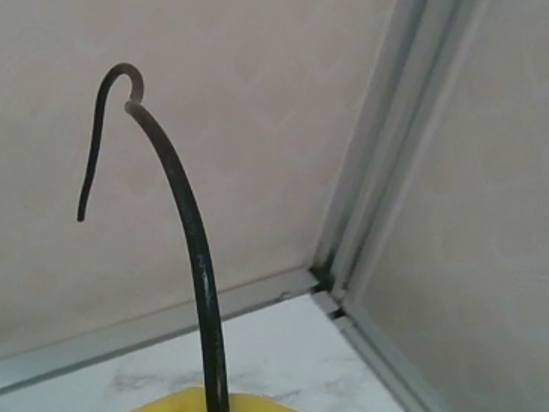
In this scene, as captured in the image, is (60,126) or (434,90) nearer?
(60,126)

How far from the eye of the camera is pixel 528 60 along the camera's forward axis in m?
0.361

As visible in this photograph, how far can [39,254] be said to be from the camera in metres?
0.346

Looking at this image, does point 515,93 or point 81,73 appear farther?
point 515,93

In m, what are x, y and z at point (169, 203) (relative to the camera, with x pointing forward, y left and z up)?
(0.382, 0.069, 0.002)

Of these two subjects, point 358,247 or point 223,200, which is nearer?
point 223,200

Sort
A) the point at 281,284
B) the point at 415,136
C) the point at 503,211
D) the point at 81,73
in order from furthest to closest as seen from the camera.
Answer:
the point at 281,284
the point at 415,136
the point at 503,211
the point at 81,73

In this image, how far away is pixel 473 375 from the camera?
1.454 ft

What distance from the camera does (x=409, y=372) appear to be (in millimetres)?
456

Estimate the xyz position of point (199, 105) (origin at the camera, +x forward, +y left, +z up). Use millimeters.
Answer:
(344, 45, 59)

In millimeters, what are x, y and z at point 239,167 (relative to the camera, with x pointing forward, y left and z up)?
(400, 24, 26)

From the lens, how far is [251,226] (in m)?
0.448

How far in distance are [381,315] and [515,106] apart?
205 mm

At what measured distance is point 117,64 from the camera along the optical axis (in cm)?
28.2

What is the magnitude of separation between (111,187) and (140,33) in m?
0.098

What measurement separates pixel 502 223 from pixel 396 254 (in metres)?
0.103

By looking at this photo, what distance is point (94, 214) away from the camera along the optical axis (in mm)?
352

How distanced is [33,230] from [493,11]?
30.7 centimetres

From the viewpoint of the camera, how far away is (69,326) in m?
0.403

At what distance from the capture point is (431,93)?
16.24 inches

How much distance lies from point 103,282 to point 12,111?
0.154m

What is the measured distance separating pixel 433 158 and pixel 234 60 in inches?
6.85

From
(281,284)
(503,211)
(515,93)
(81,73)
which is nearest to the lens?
(81,73)
